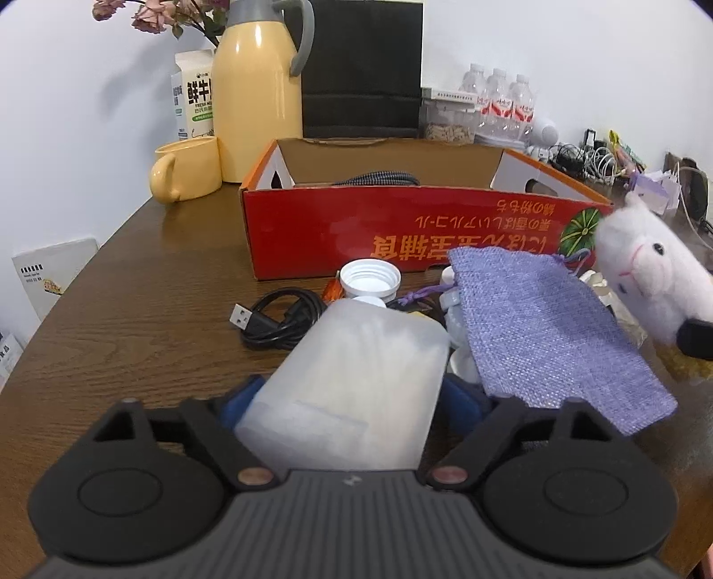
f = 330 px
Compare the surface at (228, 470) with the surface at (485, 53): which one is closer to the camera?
The surface at (228, 470).
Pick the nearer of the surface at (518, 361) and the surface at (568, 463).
The surface at (568, 463).
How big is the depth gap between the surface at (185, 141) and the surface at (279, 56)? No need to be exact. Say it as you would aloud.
Seven centimetres.
